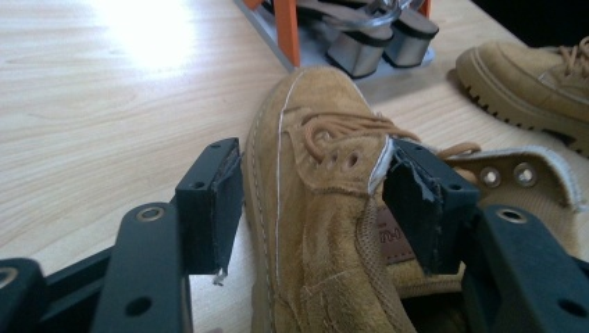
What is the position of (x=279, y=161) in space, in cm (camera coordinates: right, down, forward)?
(-0.8, -0.3, 19.3)

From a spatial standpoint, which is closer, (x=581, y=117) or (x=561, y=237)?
(x=561, y=237)

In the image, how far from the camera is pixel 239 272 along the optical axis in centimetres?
20.7

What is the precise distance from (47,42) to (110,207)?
0.18 metres

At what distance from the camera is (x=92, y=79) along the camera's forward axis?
26.1cm

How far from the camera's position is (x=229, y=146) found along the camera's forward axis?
0.336ft

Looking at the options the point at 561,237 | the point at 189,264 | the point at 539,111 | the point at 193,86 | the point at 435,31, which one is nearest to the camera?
the point at 189,264

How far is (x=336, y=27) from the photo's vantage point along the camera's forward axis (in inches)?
11.69

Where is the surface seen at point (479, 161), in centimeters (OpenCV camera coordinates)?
(8.6, -0.2, 13.7)

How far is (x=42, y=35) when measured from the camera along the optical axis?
0.27 metres

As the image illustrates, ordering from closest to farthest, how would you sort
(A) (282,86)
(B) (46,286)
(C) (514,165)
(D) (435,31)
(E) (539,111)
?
(B) (46,286)
(C) (514,165)
(A) (282,86)
(D) (435,31)
(E) (539,111)

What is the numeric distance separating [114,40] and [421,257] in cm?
33.2

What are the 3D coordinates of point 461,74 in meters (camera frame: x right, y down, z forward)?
(0.231, -0.125, 0.408)

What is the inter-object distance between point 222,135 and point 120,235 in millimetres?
207

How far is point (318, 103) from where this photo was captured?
0.21m

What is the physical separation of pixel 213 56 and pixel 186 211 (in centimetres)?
28.1

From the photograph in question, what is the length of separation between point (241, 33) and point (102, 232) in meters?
0.26

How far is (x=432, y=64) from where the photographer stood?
0.44m

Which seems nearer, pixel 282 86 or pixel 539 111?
pixel 282 86

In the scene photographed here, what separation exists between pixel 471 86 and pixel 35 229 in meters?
0.48

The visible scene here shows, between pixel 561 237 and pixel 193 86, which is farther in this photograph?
pixel 193 86

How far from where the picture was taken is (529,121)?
395mm

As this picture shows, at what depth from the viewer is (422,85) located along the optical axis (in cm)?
40.3
